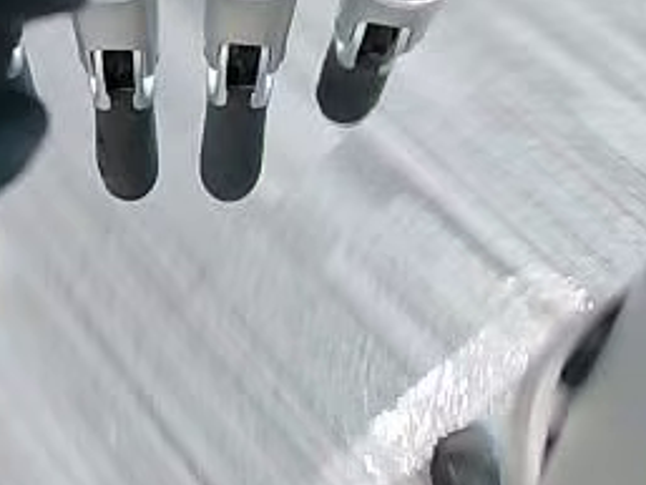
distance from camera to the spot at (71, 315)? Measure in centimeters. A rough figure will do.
61 cm.

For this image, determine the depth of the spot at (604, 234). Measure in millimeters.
556 mm.

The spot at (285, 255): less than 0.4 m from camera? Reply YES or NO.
NO.

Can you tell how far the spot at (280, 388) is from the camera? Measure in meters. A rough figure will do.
0.57 m.

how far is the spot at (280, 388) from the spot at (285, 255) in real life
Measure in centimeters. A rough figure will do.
10 cm.

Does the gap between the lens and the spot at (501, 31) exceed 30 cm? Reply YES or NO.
YES.

